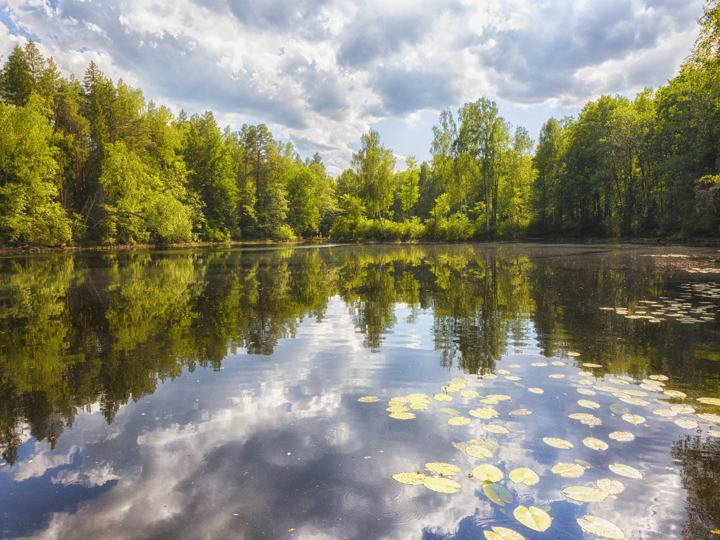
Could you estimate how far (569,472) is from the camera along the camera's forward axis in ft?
9.53

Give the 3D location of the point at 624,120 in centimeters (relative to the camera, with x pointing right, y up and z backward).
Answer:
(2555, 1456, -3731)

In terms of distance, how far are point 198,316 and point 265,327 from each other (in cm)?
196

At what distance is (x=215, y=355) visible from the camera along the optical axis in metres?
5.85

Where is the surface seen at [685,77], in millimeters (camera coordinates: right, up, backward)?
(23299, 13773, -27738)

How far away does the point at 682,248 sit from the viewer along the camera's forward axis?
92.8 ft

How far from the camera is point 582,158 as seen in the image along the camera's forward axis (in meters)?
43.4

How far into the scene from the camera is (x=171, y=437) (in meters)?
3.42

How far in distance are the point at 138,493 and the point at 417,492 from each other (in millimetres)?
2031

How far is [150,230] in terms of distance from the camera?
43.2 metres

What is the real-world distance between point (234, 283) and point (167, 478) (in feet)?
37.5

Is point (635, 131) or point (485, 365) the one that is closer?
point (485, 365)

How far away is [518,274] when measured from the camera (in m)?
15.6

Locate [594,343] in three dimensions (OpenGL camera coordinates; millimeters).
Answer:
(3840, -1214, -6287)

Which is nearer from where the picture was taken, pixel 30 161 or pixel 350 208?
pixel 30 161

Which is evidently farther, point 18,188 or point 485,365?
point 18,188

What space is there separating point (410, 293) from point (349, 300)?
2.02 m

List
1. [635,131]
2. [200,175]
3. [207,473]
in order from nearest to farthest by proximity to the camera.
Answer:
[207,473]
[635,131]
[200,175]

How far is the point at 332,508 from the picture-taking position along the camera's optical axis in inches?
99.2

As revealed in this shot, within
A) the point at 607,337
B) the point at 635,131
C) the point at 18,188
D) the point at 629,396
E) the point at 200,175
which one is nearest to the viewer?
the point at 629,396

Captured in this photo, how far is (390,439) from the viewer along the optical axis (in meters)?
3.40

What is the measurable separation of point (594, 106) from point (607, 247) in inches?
941

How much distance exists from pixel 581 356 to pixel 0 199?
135ft
